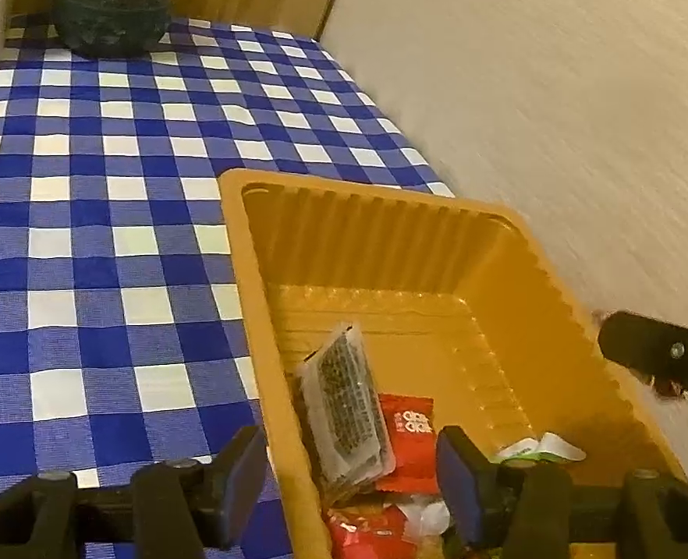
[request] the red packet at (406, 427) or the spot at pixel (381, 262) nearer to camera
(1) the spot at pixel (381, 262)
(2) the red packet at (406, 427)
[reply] (2)
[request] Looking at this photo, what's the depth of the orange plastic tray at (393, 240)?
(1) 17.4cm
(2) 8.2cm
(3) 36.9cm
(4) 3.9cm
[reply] (3)
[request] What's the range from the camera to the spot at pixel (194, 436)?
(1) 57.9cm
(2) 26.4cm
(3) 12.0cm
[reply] (2)
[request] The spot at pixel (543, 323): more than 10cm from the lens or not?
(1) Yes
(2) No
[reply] (1)
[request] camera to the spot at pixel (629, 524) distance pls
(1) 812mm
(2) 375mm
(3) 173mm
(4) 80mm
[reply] (4)
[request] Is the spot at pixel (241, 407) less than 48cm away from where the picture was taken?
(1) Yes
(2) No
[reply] (1)
